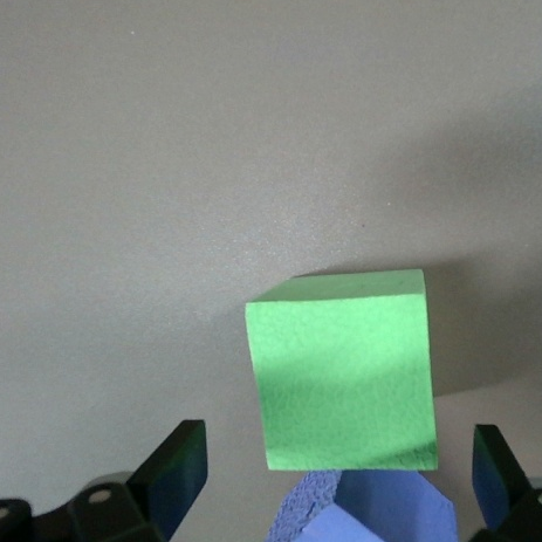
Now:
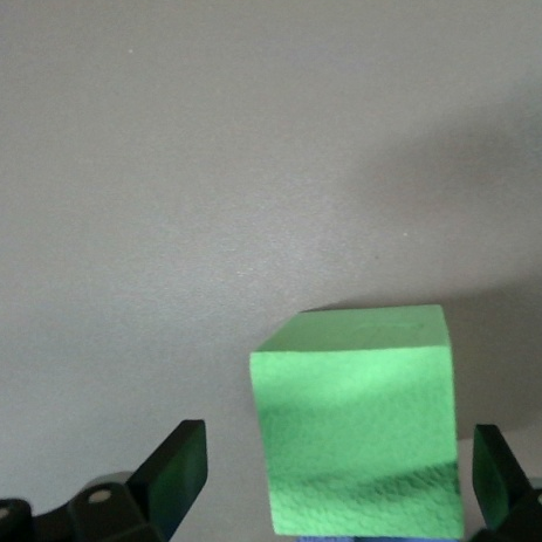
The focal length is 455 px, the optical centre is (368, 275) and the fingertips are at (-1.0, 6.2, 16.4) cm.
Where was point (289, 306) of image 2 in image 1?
[282, 272]
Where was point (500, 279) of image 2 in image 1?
[477, 245]
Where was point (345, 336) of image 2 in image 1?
[332, 291]
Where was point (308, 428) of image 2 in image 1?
[298, 373]
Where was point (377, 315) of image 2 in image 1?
[362, 277]
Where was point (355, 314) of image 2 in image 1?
[342, 277]
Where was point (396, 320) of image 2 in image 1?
[379, 279]
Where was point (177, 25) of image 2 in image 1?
[176, 8]
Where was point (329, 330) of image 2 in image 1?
[318, 288]
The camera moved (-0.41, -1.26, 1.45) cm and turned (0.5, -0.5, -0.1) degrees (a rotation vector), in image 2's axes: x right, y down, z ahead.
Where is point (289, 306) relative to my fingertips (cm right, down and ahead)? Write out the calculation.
In image 1: (282, 272)
Lens distortion: small
Without the rotation = (282, 272) rotated by (-0.5, 0.5, 0.1) degrees = (286, 276)
Shift in y = 276 - 306 = -30 px
Pixels from centre = 276 - 275 = 1 px
Depth = (focal length * move down - pixels from centre * move ahead) / shift = (455 * (-1.26) - 1 * 1.45) / (-30) = (-573.3 - 1.45) / (-30) = -574.75 / (-30) = 19.2 cm
Right of the camera = (x - centre x) * depth / focal length = (289 - 368) * 19.2 / 455 = -3.3 cm
Down from the camera = (y - centre y) * depth / focal length = (306 - 275) * 19.2 / 455 = 1.3 cm
Offset = (right, down, depth) - fingertips = (-3.3, 1.3, 19.2) - (-1.0, 6.2, 16.4) = (-2.3, -4.9, 2.8) cm
Would closing now pinch that exact spot? no
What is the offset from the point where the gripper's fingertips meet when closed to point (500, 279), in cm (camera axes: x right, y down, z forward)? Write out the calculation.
In image 1: (477, 245)
Lens distortion: small
Without the rotation = (477, 245) rotated by (-0.5, 0.5, 0.1) degrees = (481, 249)
Shift in y = 249 - 279 = -30 px
Pixels from centre = 249 - 275 = -26 px
Depth = (focal length * move down - pixels from centre * move ahead) / shift = (455 * (-1.26) - (-26) * 1.45) / (-30) = (-573.3 - (-37.7)) / (-30) = -535.6 / (-30) = 17.9 cm
Right of the camera = (x - centre x) * depth / focal length = (500 - 368) * 17.9 / 455 = 5.2 cm
Down from the camera = (y - centre y) * depth / focal length = (279 - 275) * 17.9 / 455 = 0.2 cm
Offset = (right, down, depth) - fingertips = (5.2, 0.2, 17.9) - (-1.0, 6.2, 16.4) = (6.2, -6.0, 1.5) cm
Would closing now pinch that exact spot? no
